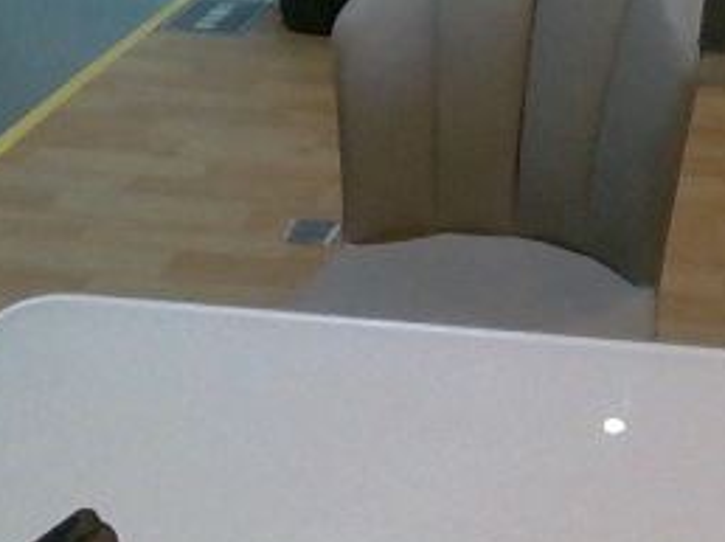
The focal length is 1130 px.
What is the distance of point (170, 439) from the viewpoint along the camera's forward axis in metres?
0.72

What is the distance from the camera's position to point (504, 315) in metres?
1.41

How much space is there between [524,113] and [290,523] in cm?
101.4

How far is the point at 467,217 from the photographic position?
5.325ft

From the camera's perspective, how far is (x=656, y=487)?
660 millimetres

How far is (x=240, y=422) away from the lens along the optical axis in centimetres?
73.1

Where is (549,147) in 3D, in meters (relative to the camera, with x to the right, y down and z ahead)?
(0.259, -0.170, 1.543)

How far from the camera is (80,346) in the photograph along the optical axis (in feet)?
2.69

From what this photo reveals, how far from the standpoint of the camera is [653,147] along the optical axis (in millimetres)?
1389

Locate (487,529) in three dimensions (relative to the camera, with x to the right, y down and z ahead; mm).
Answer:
(72, 148, 634)

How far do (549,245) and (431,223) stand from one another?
0.17 meters

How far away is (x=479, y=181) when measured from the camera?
1.60 metres

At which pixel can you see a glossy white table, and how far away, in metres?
(422, 481), 0.672 metres
